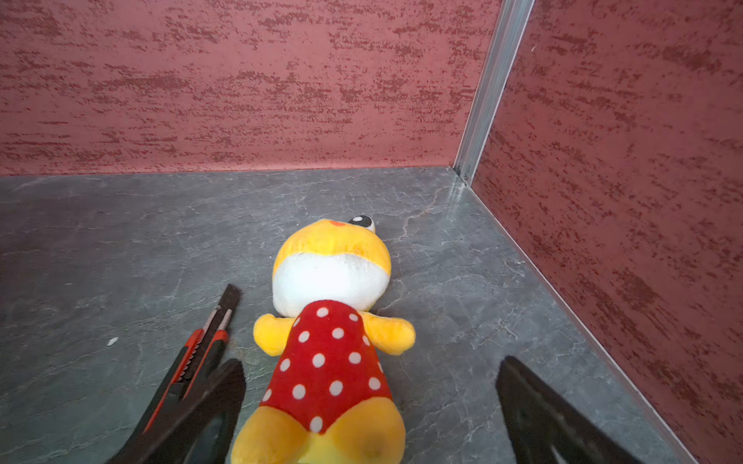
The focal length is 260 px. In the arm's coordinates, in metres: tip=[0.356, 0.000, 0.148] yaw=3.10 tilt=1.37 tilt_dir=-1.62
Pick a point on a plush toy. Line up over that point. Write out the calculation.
Plush toy: at (326, 416)
Where the gripper would land: (358, 442)
Error right in the image ≈ -0.019 m
Error up in the image ≈ 0.013 m
Image right, in the arm's axes = (cos(yaw), sin(yaw)) = (cos(3.10), sin(3.10)) = (-0.999, 0.042)
Image up, in the arm's axes = (-sin(yaw), cos(yaw)) = (-0.042, -0.999)
Move = error right · image right + error up · image up = -0.019 · (-0.999, 0.042) + 0.013 · (-0.042, -0.999) = (0.018, -0.014) m
Target = tip + move = (0.356, 0.000) + (0.018, -0.014) = (0.374, -0.014) m
Distance to move = √(0.018² + (-0.014)²) = 0.023 m
Lined up already (within 0.02 m)? 0.023 ≥ 0.02, so no
